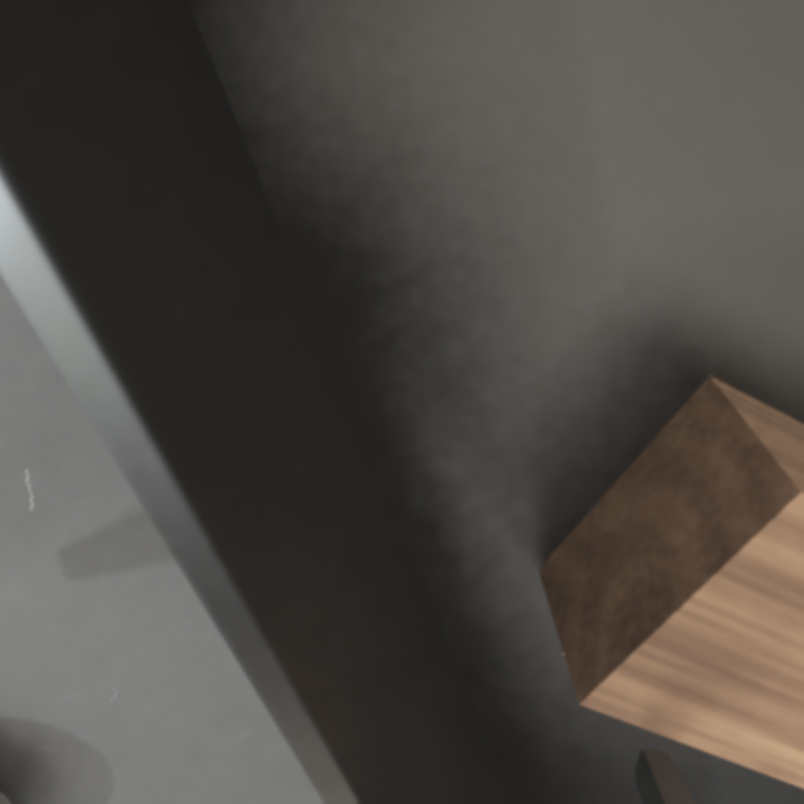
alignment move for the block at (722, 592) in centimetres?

5.8cm right / 3.0cm up

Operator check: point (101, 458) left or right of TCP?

left

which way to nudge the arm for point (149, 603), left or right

left

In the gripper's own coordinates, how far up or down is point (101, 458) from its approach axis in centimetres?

2.9cm up

